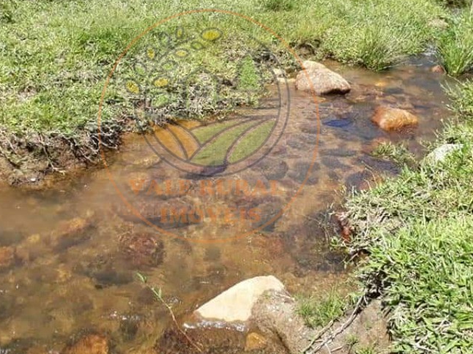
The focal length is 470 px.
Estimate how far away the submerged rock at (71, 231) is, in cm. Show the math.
Edges: (50, 242), (91, 221)
Actual size ≈ 37.0 cm
Size in pixels = sqrt((91 - 50)^2 + (242 - 221)^2) = 46 px
Distance = focal length * actual size / size in pixels = 470 * 37.0 / 46 = 378.0 cm
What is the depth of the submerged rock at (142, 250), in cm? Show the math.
Edges: (120, 247), (163, 247)
Actual size ≈ 33.8 cm
Size in pixels = 163 - 120 = 43 px
Distance = focal length * actual size / size in pixels = 470 * 33.8 / 43 = 369.4 cm
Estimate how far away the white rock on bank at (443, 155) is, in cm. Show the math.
Edges: (423, 161), (462, 144)
Actual size ≈ 38.4 cm
Size in pixels = sqrt((462 - 423)^2 + (161 - 144)^2) = 43 px
Distance = focal length * actual size / size in pixels = 470 * 38.4 / 43 = 419.7 cm
